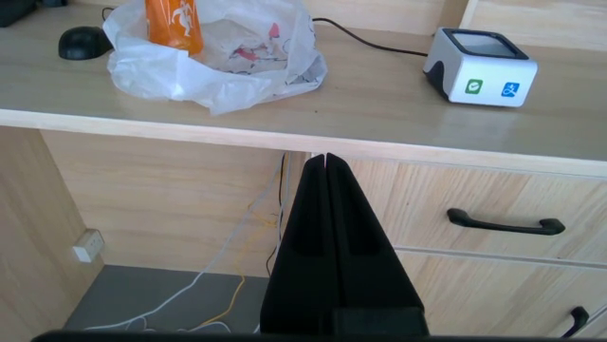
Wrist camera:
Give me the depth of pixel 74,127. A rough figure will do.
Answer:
12 inches or so.
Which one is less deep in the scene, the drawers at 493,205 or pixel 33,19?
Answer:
The drawers at 493,205, I think.
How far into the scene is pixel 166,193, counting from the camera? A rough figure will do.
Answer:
The depth is 37 inches.
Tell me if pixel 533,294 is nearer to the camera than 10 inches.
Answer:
No
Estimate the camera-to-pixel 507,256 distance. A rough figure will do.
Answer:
15 inches from the camera.
